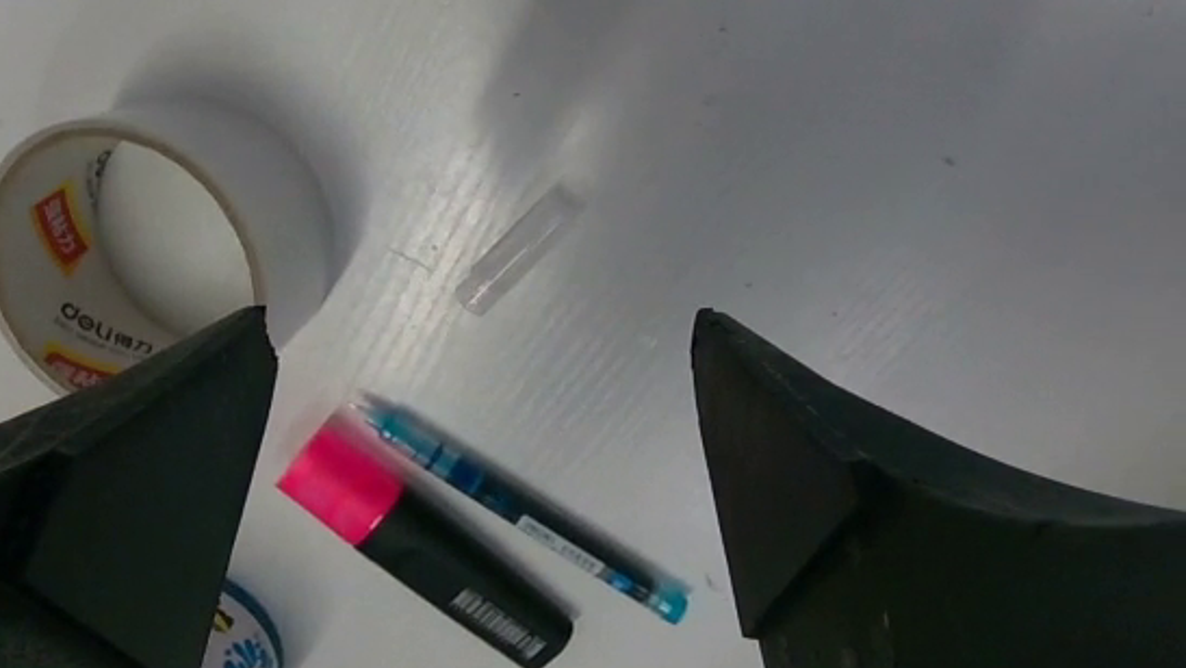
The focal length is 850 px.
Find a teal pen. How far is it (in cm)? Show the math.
Pixel: (443, 458)
Opposite edges: (361, 404), (684, 612)
Apparent size = sqrt((684 - 361)**2 + (612 - 404)**2) = 384 px
True size ~ 11.9 cm
Distance from the camera = focal length * true size / apparent size = 850 * 11.9 / 384 = 26.3 cm
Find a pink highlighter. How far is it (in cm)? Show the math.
Pixel: (343, 480)
Opposite edges: (305, 447), (561, 647)
Apparent size = sqrt((561 - 305)**2 + (647 - 447)**2) = 325 px
True size ~ 10.3 cm
Distance from the camera = focal length * true size / apparent size = 850 * 10.3 / 325 = 26.9 cm
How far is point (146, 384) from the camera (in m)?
0.11
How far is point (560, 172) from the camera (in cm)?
23.6
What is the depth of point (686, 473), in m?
0.26
